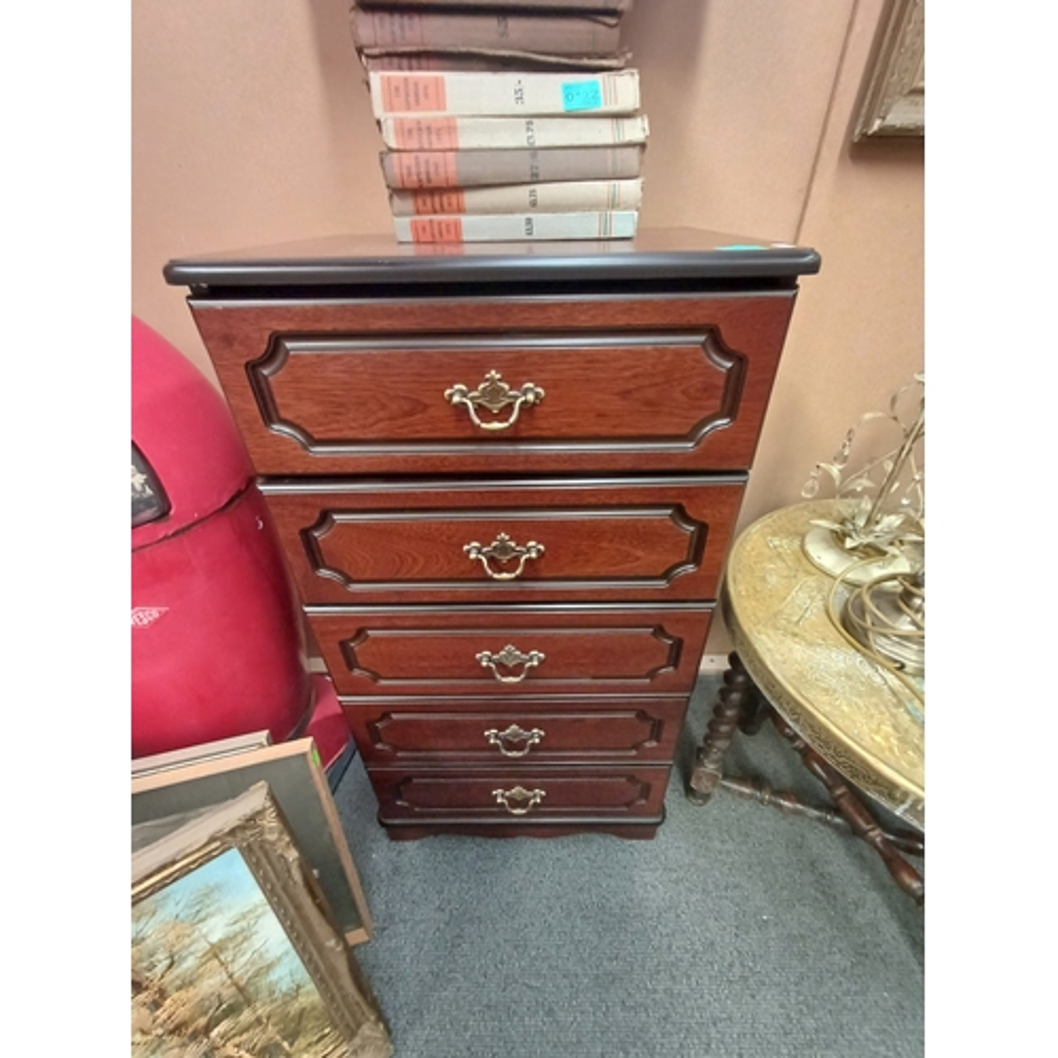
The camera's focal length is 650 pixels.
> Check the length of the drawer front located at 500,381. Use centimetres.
Looks like 48.2 centimetres.
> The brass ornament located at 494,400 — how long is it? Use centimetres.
About 8.5 centimetres.
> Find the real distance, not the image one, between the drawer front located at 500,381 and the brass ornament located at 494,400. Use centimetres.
1.8 centimetres or so.
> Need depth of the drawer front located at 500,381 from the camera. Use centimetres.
Maybe 57.0 centimetres.
